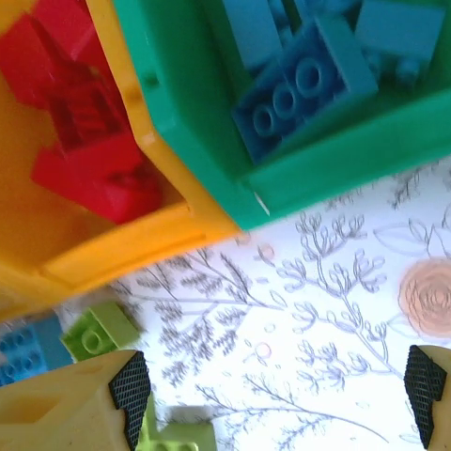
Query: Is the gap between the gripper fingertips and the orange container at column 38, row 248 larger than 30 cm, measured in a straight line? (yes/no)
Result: no
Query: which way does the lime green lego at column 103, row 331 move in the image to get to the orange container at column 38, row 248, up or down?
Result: up
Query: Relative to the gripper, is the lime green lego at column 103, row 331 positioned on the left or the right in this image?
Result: left
